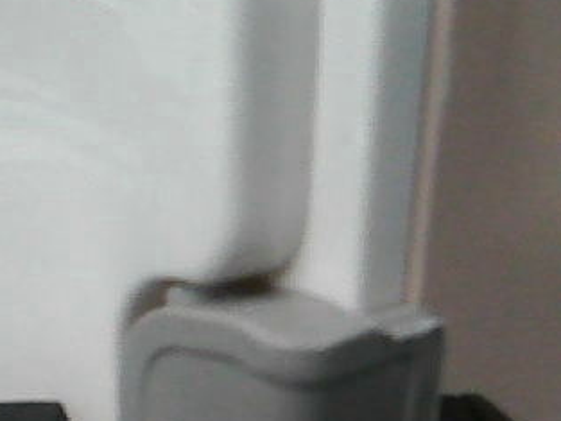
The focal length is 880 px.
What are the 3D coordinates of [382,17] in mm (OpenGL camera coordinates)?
(9, 17, -80)

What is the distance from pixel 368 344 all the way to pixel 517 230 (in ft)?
0.102

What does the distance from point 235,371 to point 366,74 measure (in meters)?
0.030

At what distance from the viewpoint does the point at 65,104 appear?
10.4cm

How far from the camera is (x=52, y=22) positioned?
10.1 cm

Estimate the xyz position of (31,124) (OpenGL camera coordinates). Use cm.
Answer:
(-3.1, 1.1, -11.0)

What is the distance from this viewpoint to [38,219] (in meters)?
0.113

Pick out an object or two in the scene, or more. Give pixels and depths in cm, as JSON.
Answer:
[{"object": "bin", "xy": [34, 85], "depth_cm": 10.7}]

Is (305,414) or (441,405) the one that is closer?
(305,414)

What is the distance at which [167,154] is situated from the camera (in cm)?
9.2

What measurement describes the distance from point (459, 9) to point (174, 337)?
4.2cm

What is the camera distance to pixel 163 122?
91 mm

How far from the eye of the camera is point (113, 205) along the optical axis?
3.97 inches

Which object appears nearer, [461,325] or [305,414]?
[305,414]

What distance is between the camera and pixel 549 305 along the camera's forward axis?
0.379 feet

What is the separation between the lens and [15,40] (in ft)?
0.347
